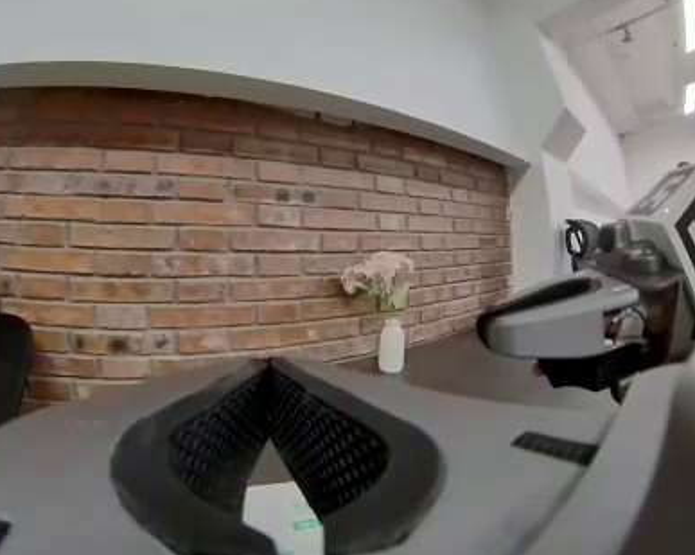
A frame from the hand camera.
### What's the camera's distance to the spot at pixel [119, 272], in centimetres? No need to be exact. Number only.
44

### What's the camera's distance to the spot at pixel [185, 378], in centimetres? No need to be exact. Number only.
8

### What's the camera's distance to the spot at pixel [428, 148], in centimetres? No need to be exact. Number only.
93

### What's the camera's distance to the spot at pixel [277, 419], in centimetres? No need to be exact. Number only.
11

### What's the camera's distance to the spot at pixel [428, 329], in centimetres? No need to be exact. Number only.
96

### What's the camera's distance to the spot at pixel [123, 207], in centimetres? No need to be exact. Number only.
43

